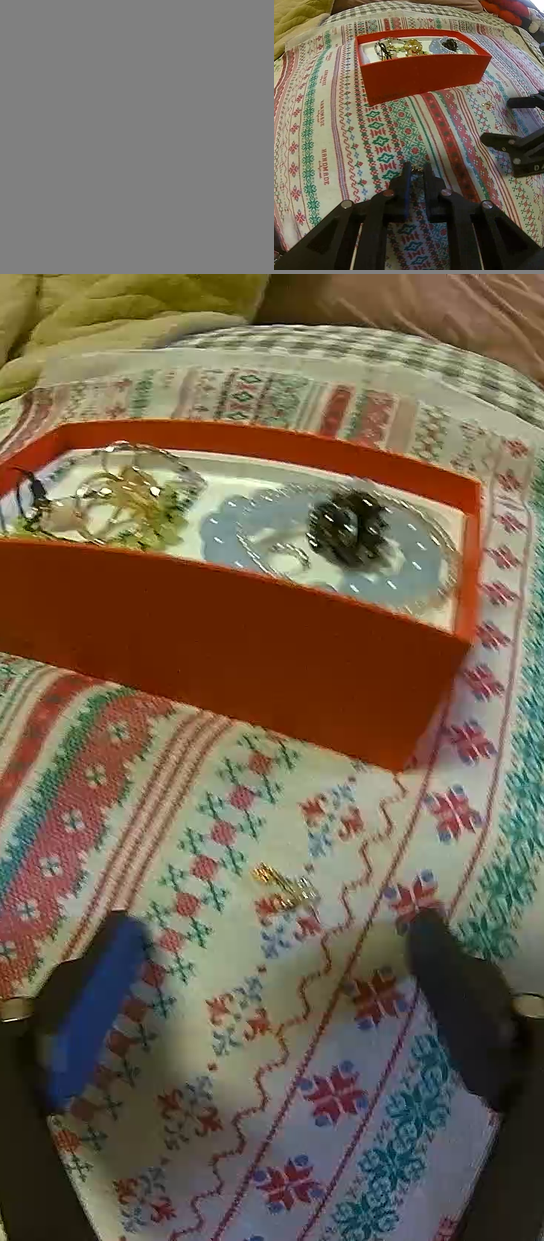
(1) What's the camera depth reading for the red box at 421,78, in cm? Round it.
Solution: 14
(2) If you measured straight from the surface at 408,191 to the red box at 421,78 with a ruler, what would you get, in cm? Round it.
Solution: 12
(3) What's the z-distance of the patterned cloth at 311,126 from the camera, in cm? Round it.
Solution: 14
